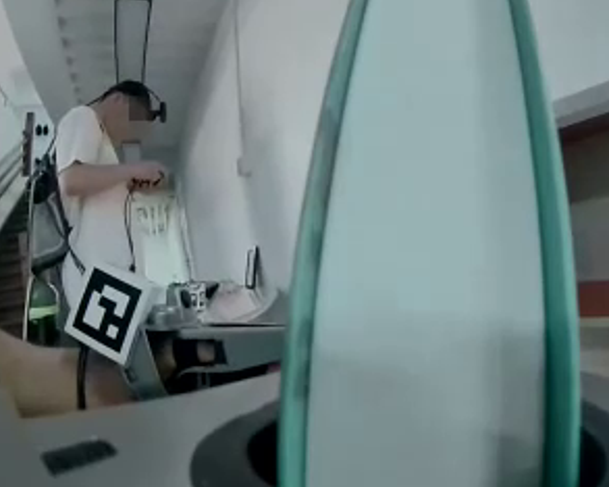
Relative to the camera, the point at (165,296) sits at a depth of 0.306 m.
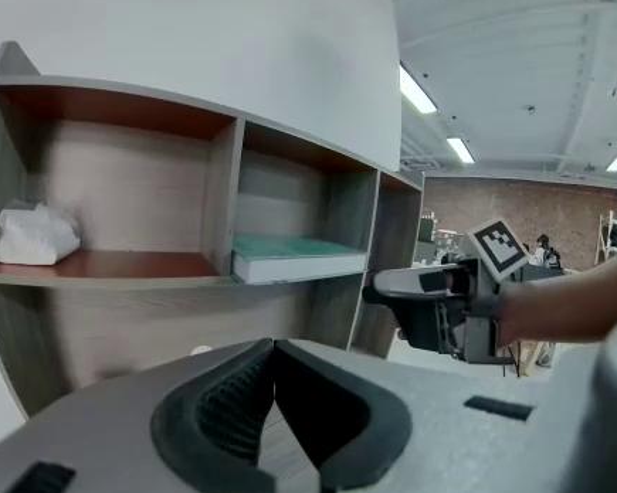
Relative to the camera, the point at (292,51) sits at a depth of 0.385 m.
